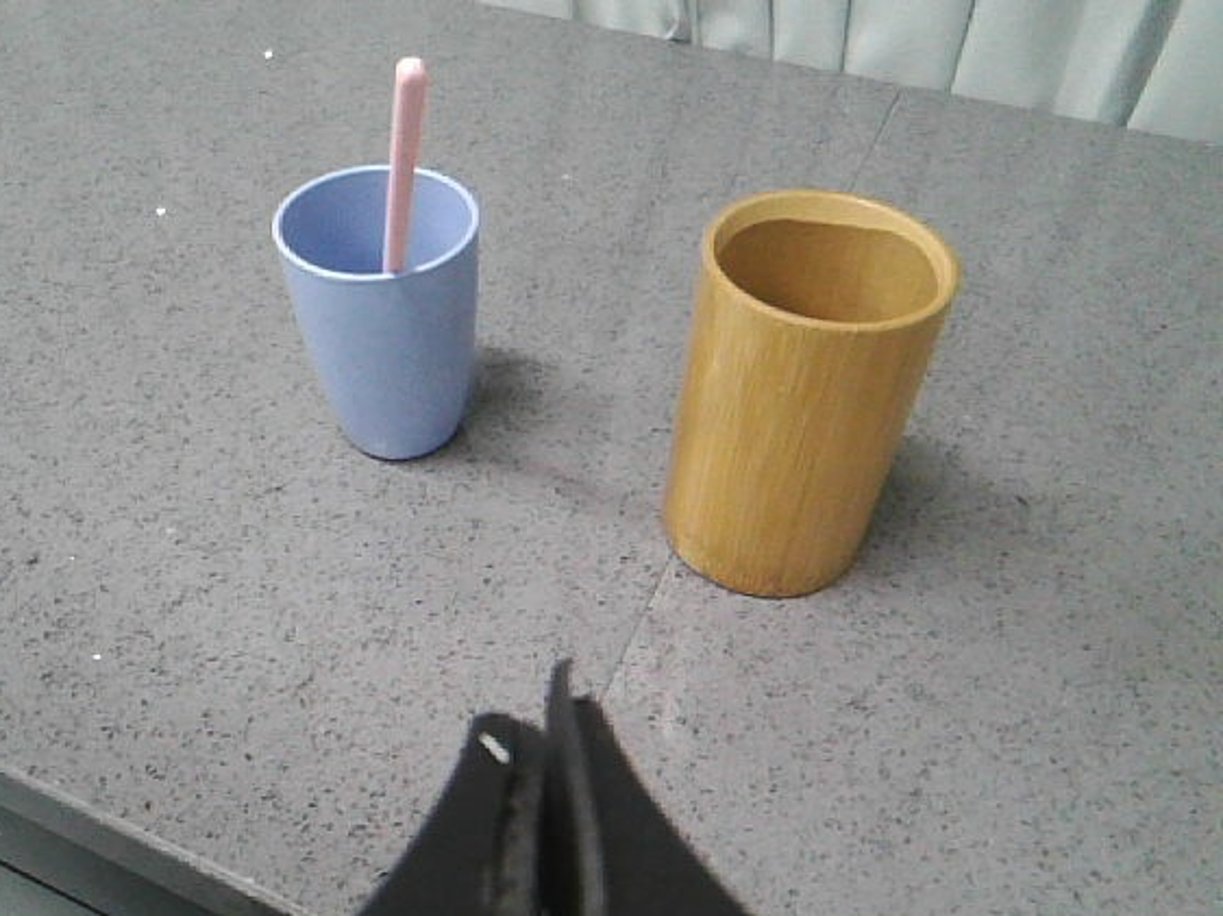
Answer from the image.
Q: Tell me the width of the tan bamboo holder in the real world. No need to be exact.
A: 8 centimeters
